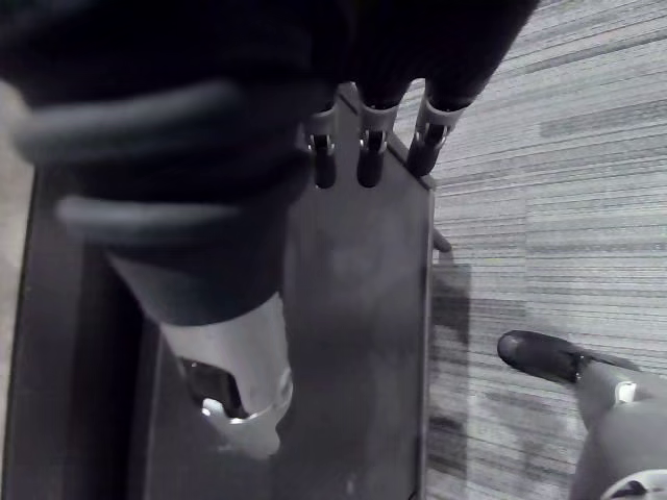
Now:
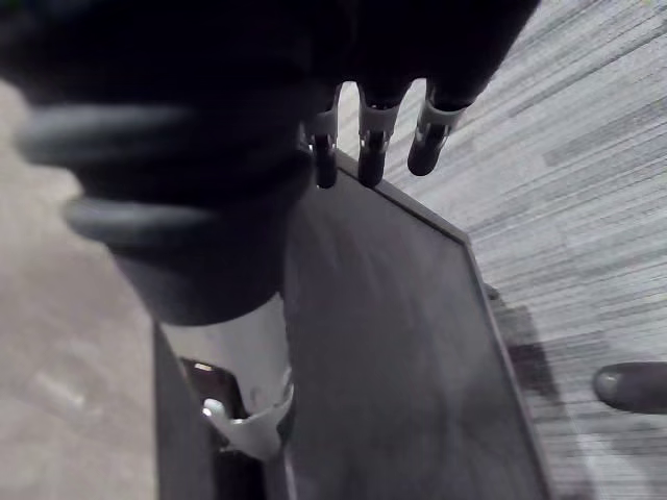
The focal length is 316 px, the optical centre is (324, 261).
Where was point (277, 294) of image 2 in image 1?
on the gripper
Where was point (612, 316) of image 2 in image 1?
[538, 290]
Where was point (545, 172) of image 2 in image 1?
[536, 142]
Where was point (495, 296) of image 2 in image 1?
[447, 250]
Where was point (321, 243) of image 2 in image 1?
hidden
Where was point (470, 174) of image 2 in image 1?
[467, 124]
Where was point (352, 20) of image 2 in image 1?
on the gripper
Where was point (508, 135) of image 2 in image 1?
[517, 93]
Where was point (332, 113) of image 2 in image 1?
on the gripper
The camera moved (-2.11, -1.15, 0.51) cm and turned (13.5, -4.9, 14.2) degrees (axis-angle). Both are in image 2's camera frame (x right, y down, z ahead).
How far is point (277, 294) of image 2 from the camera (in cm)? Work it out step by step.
Match in image 1: it moves with the camera, so can't triangulate
Depth ~ 7.8 cm
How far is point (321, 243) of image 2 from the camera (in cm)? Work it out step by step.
Match in image 1: hidden, so can't triangulate
Depth ~ 17.4 cm
